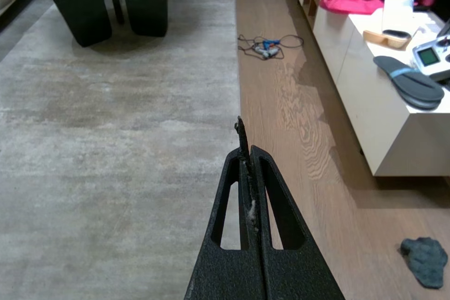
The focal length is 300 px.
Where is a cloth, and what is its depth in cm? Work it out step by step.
Position in the image: (424, 253)
Edge pixels: (411, 271), (443, 249)
Span in pixels = sqrt((443 - 411)**2 + (271 - 249)**2) = 39 px
Real span ~ 12.5 cm
Distance from the camera = focal length * real span / span in pixels = 300 * 12.5 / 39 = 96.2 cm
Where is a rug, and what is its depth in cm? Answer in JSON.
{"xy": [75, 153], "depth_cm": 130.7}
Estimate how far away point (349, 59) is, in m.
1.28
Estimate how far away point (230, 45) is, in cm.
190.5
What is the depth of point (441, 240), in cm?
104.4
